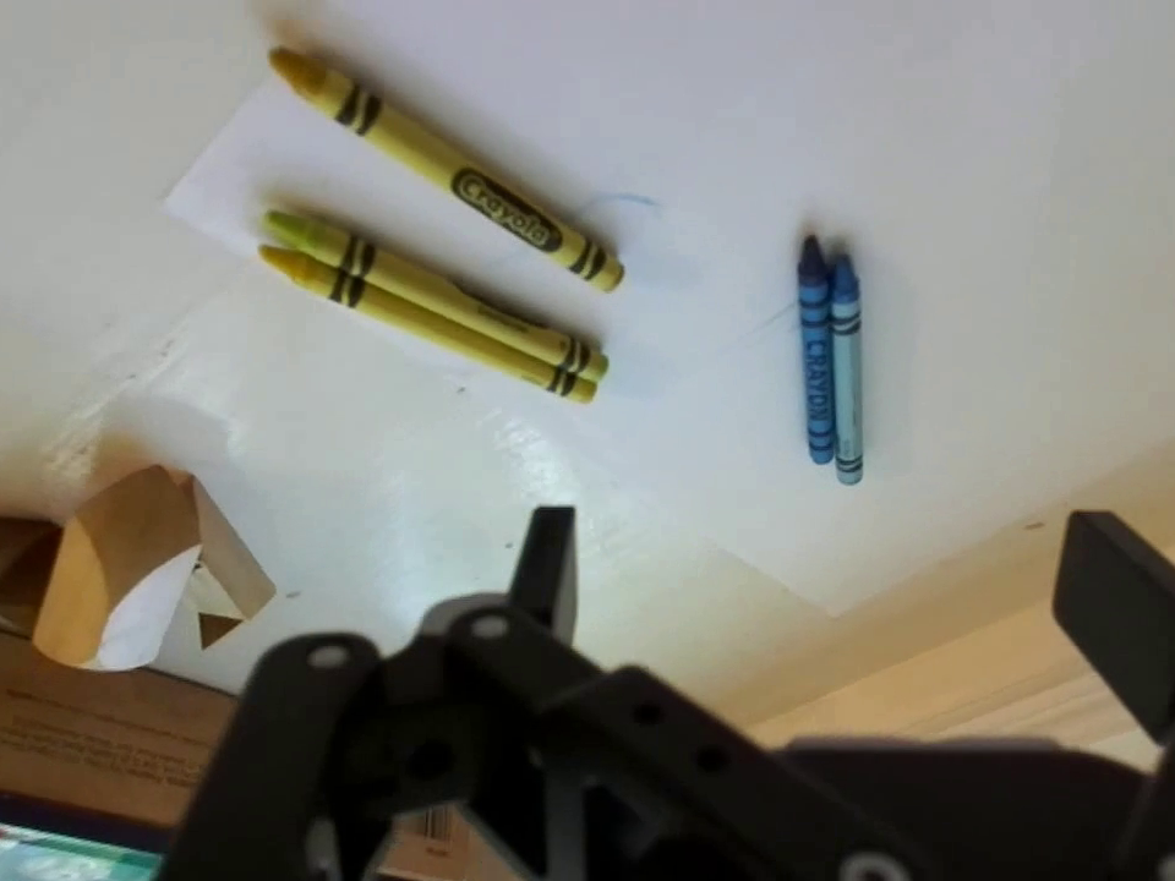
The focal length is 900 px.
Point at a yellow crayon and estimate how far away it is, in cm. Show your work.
Location: (443, 165)
Endpoints: (271, 52), (622, 278)
Span in pixels = sqrt((622 - 271)^2 + (278 - 52)^2) = 417 px
Real span: about 8.7 cm
Depth = focal length * real span / span in pixels = 900 * 8.7 / 417 = 18.8 cm
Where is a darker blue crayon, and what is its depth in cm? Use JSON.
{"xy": [815, 367], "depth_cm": 25.1}
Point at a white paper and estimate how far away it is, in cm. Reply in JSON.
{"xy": [1080, 246], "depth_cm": 24.0}
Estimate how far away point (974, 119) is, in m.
0.207
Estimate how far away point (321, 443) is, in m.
0.258
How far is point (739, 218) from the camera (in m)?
0.219
